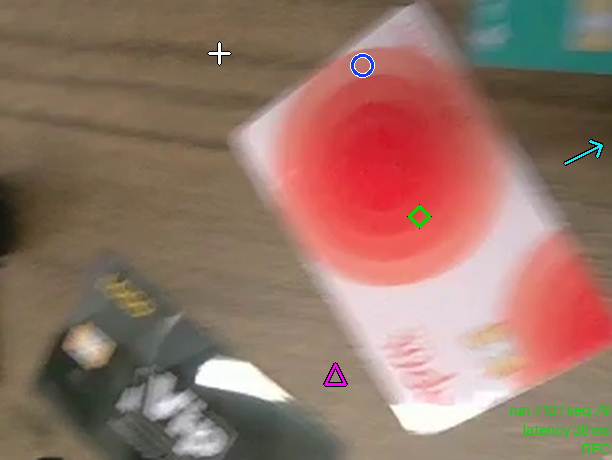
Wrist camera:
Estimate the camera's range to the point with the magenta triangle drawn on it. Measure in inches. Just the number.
7.4

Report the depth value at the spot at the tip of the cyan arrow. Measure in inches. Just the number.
6.0

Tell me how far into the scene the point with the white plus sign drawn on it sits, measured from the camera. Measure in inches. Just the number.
7.3

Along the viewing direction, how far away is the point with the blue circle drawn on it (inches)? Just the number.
6.8

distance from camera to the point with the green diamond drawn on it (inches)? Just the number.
6.8

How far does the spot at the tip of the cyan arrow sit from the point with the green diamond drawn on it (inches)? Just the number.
1.7

